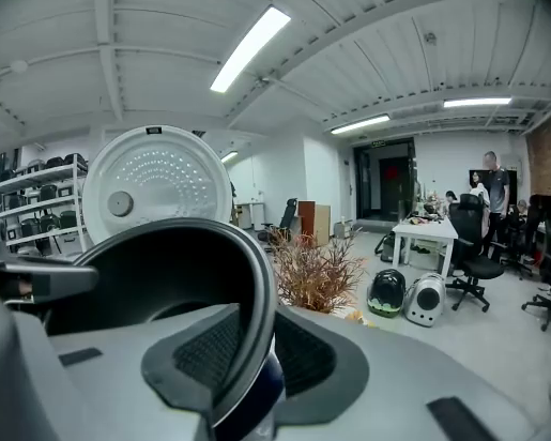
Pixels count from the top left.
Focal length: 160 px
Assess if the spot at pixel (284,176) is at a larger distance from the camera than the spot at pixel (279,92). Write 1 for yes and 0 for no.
1
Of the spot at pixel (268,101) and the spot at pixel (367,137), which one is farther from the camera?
The spot at pixel (367,137).
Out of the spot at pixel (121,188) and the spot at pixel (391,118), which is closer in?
The spot at pixel (121,188).
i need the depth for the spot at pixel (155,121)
~2.10 m.
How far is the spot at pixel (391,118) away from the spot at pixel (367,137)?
~0.85 m.
